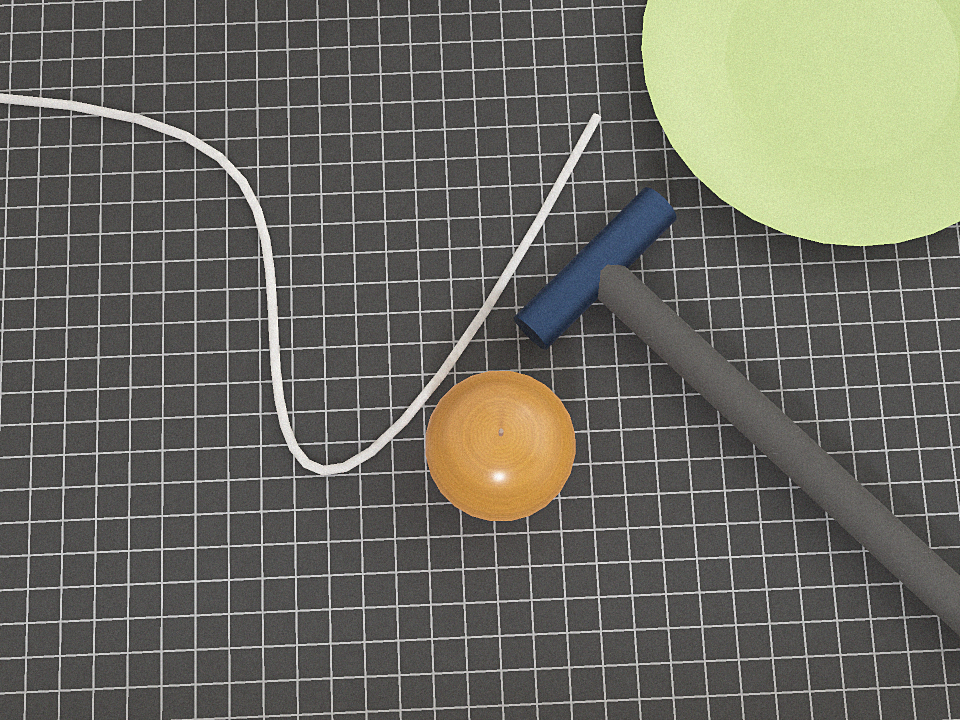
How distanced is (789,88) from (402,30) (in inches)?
9.44

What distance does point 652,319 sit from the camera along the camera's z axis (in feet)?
2.602

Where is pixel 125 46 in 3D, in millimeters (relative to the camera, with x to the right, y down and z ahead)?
(-219, -194, 859)

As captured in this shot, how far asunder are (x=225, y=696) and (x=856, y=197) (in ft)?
1.524

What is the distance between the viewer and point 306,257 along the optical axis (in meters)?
0.829

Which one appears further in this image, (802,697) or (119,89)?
(119,89)

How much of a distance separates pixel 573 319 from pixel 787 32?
0.751 ft

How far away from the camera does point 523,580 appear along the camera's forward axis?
78.7 cm

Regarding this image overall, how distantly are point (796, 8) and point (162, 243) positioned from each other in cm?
41.3

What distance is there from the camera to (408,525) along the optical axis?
79.4 cm

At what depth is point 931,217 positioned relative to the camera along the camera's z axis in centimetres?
81.4

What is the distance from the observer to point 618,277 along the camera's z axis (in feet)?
2.620

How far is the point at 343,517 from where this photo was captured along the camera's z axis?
2.609ft

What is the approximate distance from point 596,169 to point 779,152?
110mm

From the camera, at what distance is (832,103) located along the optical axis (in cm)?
84.4

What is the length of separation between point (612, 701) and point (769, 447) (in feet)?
0.546

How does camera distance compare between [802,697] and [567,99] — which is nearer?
[802,697]

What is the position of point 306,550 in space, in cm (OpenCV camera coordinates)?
(-9.9, 10.8, 79.1)

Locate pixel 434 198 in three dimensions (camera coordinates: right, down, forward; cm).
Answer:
(-2.7, -9.7, 83.6)

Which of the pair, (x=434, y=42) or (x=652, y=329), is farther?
(x=434, y=42)

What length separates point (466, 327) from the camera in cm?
81.9
